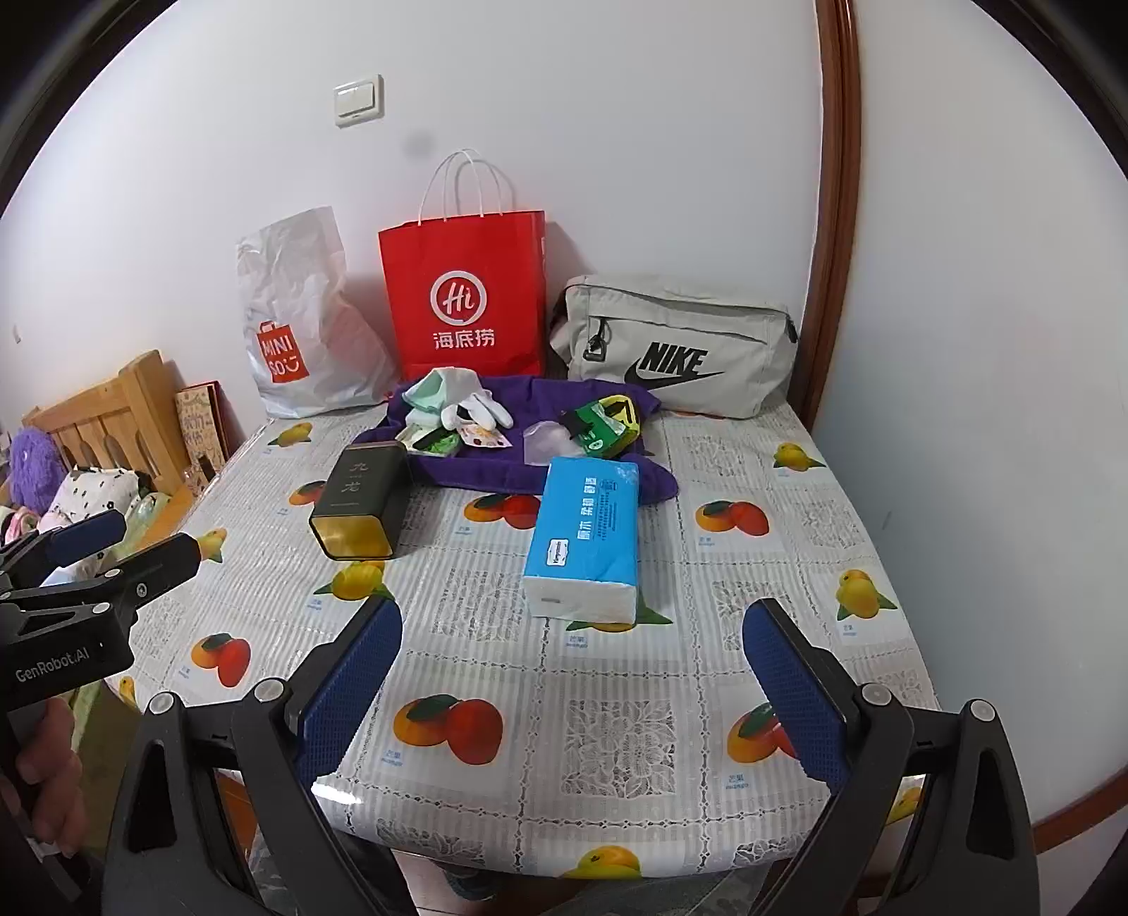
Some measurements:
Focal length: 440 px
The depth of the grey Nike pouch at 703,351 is 57 cm.
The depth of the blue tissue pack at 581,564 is 33 cm.
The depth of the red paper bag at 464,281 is 56 cm.
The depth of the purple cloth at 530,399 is 61 cm.
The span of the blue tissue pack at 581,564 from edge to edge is 8 cm.
